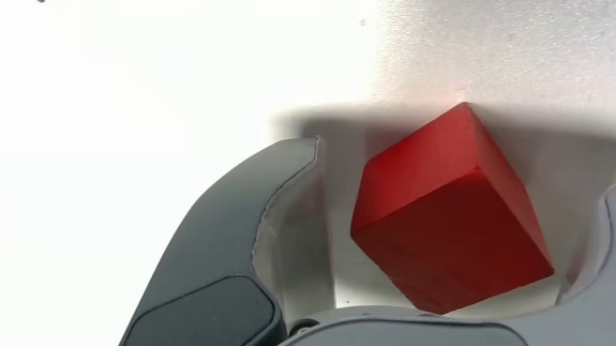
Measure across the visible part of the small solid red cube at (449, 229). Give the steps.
Physical size ≈ 5.3 cm
Opposite edges: (396, 145), (490, 295)
Size in the image = sqrt((490 - 396)^2 + (295 - 145)^2) = 177 px
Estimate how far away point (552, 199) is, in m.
0.140
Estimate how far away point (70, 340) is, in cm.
26.4
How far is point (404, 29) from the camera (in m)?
0.121
